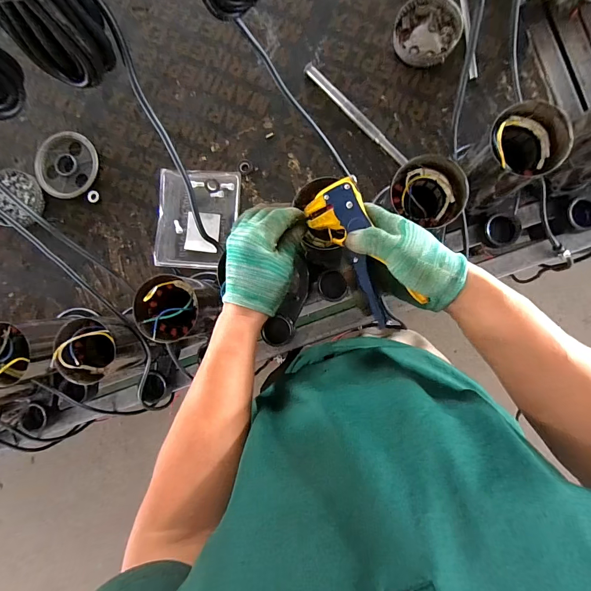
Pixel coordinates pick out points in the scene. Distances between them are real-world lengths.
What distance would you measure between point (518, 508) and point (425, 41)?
0.681 m

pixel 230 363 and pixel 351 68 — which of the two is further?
pixel 351 68

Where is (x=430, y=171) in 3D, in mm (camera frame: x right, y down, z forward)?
(176, -161, 441)

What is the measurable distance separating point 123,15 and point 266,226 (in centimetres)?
62.1

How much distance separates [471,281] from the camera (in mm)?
328

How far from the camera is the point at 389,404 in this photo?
1.013 ft

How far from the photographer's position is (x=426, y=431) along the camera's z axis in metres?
0.265

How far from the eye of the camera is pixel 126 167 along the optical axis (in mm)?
638

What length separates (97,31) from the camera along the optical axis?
27.0 cm

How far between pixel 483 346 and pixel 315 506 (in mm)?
226

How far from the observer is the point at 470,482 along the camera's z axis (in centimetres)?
21.2

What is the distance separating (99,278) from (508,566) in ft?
2.286

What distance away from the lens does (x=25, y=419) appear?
0.632 metres

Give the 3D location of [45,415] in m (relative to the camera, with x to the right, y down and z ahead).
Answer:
(-0.461, 0.221, 0.623)

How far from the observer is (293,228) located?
0.407 m

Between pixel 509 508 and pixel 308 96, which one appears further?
pixel 308 96

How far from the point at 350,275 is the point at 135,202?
18.39 inches

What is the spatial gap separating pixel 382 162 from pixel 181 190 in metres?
0.362

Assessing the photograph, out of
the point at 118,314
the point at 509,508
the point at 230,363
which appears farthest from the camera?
the point at 118,314

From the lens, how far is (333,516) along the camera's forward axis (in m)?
0.222

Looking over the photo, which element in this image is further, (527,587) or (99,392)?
(99,392)

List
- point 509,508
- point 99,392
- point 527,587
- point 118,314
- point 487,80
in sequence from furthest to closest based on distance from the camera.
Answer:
point 99,392 → point 487,80 → point 118,314 → point 509,508 → point 527,587

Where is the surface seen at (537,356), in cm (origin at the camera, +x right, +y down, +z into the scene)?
(22.3, 5.6, 31.3)
